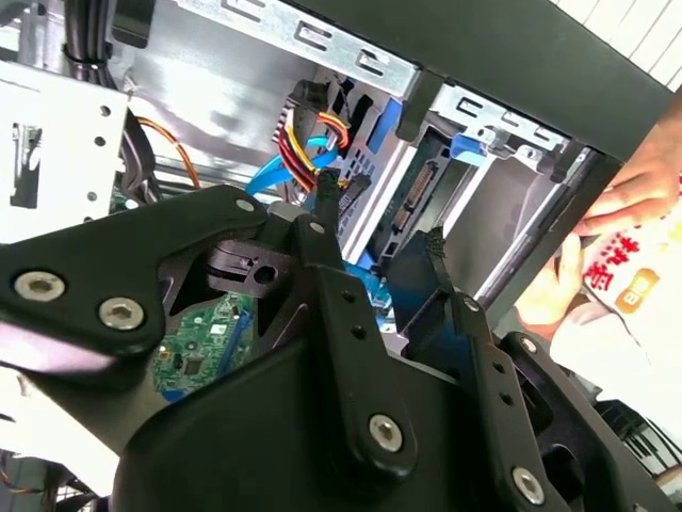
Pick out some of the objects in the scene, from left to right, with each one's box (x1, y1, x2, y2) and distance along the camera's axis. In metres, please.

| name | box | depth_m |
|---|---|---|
| metal drive bracket | [0, 62, 128, 243] | 0.127 |
| black cable bundle | [64, 0, 161, 204] | 0.135 |
| orange cable | [137, 117, 200, 189] | 0.282 |
| green circuit board | [152, 293, 255, 401] | 0.406 |
| metal drive bracket | [176, 0, 418, 98] | 0.122 |
| green circuit board | [379, 132, 444, 231] | 0.194 |
| metal drive bracket | [431, 85, 567, 150] | 0.166 |

